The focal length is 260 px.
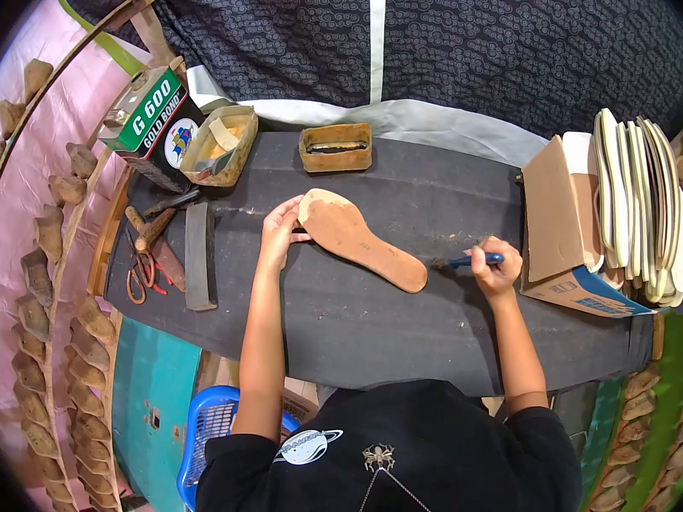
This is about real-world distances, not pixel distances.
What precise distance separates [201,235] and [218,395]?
0.491m

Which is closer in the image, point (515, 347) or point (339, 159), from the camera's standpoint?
point (515, 347)

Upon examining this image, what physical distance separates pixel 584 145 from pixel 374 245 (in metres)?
0.425

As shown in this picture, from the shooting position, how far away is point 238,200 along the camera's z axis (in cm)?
51.8

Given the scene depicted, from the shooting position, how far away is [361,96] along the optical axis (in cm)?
55.2

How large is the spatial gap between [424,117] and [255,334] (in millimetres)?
669

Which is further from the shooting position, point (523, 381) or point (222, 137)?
point (222, 137)

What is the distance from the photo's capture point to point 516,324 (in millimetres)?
301

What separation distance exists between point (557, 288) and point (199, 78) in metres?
0.892

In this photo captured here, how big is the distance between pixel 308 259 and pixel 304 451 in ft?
0.978

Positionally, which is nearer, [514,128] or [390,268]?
[390,268]

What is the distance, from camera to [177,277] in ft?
1.414

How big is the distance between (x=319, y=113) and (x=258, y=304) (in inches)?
20.24

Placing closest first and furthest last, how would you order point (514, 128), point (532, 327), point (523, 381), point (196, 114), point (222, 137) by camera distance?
point (523, 381), point (532, 327), point (196, 114), point (222, 137), point (514, 128)

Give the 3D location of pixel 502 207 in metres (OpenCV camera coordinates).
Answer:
(0.326, -0.101, 0.458)

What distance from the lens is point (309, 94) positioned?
58.7 cm

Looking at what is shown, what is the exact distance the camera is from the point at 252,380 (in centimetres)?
32.9

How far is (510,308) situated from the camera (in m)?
0.304

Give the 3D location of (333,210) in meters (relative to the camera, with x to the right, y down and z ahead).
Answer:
(-0.013, -0.073, 0.417)

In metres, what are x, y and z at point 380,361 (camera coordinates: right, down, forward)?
(0.058, 0.161, 0.378)

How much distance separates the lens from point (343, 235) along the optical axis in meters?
0.405

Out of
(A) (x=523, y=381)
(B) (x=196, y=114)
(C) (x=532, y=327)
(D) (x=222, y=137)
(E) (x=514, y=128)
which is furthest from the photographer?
(E) (x=514, y=128)

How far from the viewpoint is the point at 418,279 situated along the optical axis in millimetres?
402
